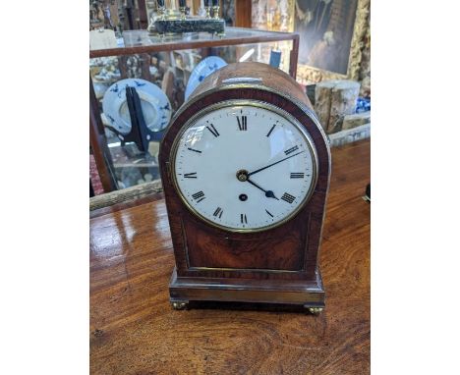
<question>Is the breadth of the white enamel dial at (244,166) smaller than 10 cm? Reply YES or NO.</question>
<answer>NO.</answer>
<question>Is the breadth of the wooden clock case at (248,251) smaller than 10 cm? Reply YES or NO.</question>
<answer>NO.</answer>
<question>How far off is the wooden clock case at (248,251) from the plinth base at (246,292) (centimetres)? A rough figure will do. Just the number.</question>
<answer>5</answer>
